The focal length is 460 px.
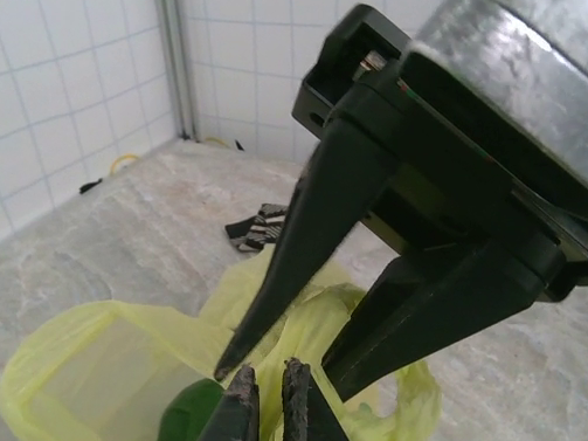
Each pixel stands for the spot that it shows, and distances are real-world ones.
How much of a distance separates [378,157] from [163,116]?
807 mm

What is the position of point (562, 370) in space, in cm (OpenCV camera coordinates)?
(23.8, 13.3, 41.4)

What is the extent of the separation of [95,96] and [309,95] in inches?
25.75

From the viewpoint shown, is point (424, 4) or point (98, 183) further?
point (98, 183)

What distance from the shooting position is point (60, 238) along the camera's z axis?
0.587m

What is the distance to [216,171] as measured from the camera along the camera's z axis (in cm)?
73.7

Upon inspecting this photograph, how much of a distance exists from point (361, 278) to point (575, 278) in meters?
0.386

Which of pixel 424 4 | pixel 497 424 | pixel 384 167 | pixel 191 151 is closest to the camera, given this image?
pixel 384 167

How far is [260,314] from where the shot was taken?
0.122 meters

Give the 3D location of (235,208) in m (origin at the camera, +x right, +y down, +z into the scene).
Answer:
(-0.082, -0.016, 0.641)

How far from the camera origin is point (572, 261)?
0.430 ft

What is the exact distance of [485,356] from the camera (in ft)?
1.402

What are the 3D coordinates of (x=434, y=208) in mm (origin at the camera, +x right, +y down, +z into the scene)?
(38, -3, 128)

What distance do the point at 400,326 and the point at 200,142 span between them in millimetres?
838

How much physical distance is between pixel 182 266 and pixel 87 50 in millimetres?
380

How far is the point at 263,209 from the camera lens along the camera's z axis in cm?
59.5

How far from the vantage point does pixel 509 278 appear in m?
0.116

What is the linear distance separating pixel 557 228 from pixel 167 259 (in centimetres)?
48.1

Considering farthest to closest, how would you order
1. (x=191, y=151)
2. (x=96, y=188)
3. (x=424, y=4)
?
(x=191, y=151) → (x=96, y=188) → (x=424, y=4)

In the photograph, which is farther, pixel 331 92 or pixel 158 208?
pixel 158 208

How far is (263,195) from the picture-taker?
671 mm

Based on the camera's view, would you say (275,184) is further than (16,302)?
Yes

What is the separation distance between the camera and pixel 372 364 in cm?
12.5
